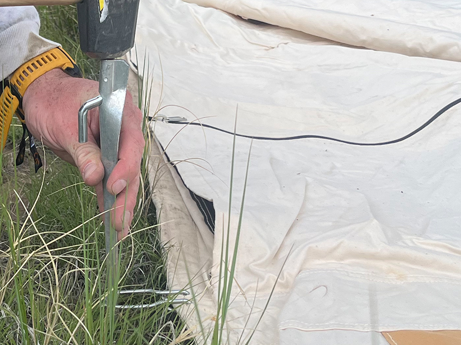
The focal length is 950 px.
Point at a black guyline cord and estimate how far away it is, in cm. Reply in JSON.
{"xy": [384, 142], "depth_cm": 97.5}
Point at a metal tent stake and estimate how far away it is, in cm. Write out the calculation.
Position in the image: (109, 144)
Edges: (106, 59), (111, 292)
Size in the image = √((111 - 106)² + (292 - 59)²) = 233 px
Physical size ≈ 18.0 cm
Distance from the camera = focal length · physical size / size in the image = 950 · 18.0 / 233 = 73.4 cm
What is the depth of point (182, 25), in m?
1.215
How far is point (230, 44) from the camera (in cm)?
120.1
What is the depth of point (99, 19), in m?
0.705
